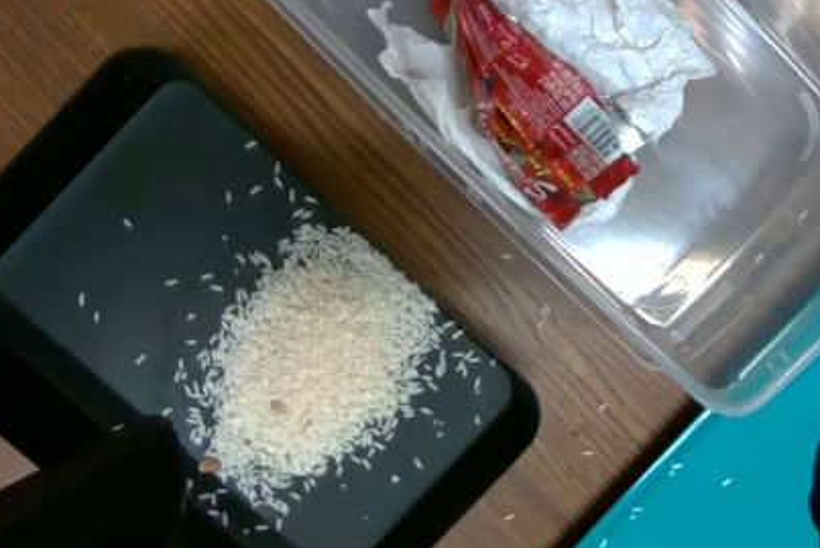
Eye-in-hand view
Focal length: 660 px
Is the black tray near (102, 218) left or right of the robot hand?
left
By how much should the gripper move forward to bring its tips level with the black tray in cm?
23.4 cm
What's the left-right separation from the fingertips to the red wrapper in cm?
right 2.9 cm
Project the fingertip-to-red wrapper vector onto the approach axis: how long is it in cm?
23.2 cm
